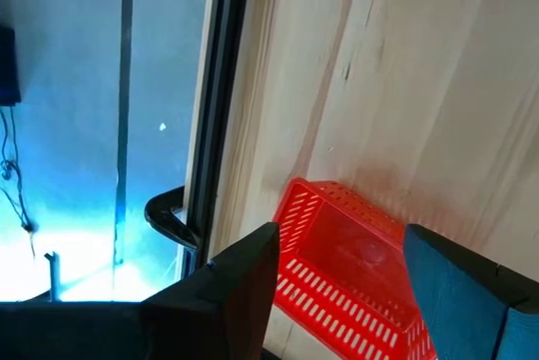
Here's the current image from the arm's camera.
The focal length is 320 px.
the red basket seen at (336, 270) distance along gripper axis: 161 millimetres
